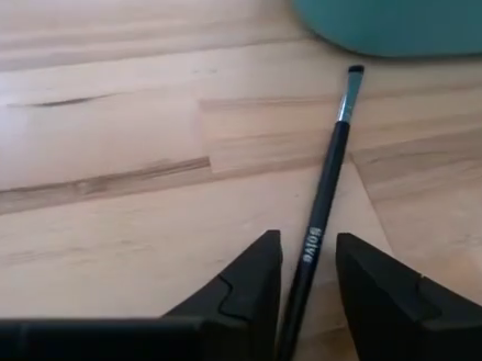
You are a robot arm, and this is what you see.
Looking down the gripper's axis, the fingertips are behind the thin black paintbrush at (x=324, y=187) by 12 mm.
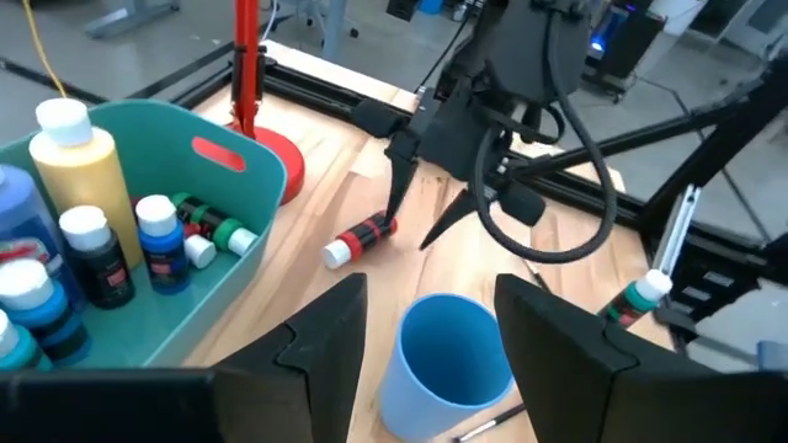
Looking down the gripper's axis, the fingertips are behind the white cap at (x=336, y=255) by 295 mm.
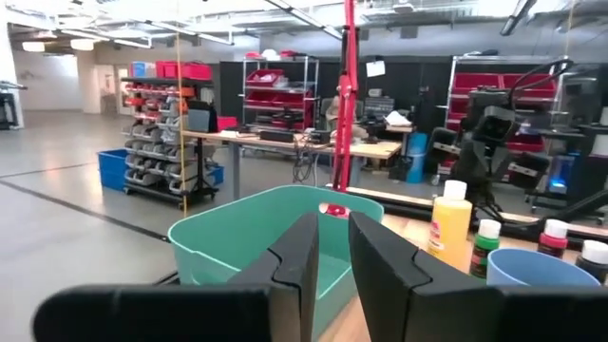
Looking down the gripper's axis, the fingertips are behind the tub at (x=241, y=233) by 309 mm.
